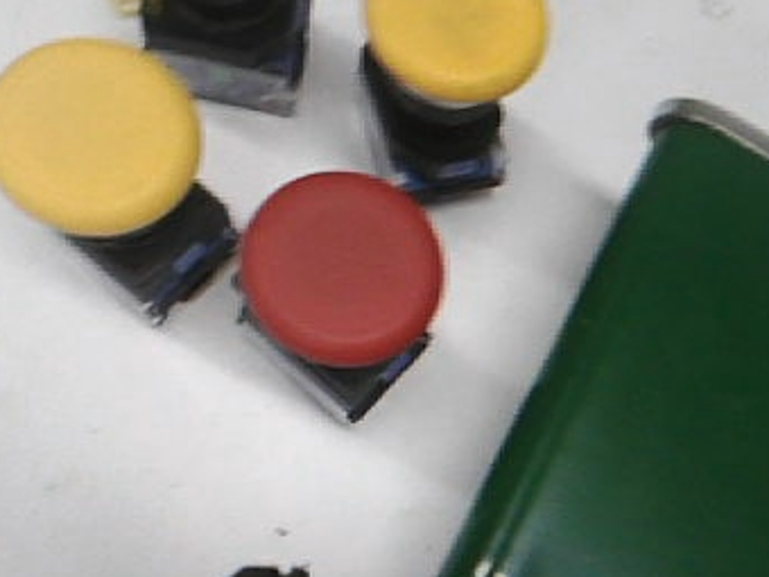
If you listed the objects in the order a Hebrew reader scans a line, which comes last, the red button at column 340, row 274 or the cap at column 89, row 123? Answer: The cap.
If this photo were flipped horizontally, left to right, would the cap at column 89, row 123 be on the left or right side of the red button at column 340, row 274? Answer: Right.
Viewed upside down, would the cap at column 89, row 123 look lower in the photo than the red button at column 340, row 274? Answer: Yes.
